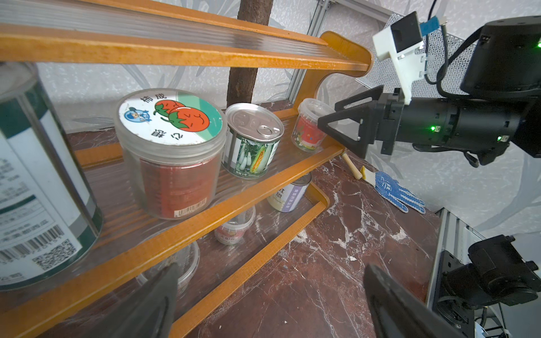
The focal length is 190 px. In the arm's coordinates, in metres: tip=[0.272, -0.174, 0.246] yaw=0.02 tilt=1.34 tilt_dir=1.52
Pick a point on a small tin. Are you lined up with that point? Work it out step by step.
Small tin: at (254, 126)
Where the gripper would land if lowered straight down: below the image
Offset right in the image ≈ -0.013 m
Offset up in the image ≈ 0.169 m
Image right, in the arm's axes = (cos(yaw), sin(yaw)) = (cos(0.02), sin(0.02)) = (1.000, 0.020)
Image up, in the arm's axes = (-sin(yaw), cos(yaw)) = (-0.020, 1.000)
Move = offset right * image right + offset up * image up = -0.013 * (1.000, 0.020) + 0.169 * (-0.020, 1.000) = (-0.016, 0.169) m
Target = tip + move = (0.272, -0.174) + (-0.016, 0.169) = (0.256, -0.005) m
Length of the move = sqrt((-0.016)^2 + 0.169^2) = 0.170 m
Lined up (within 0.02 m)? 0.170 >= 0.02, so no
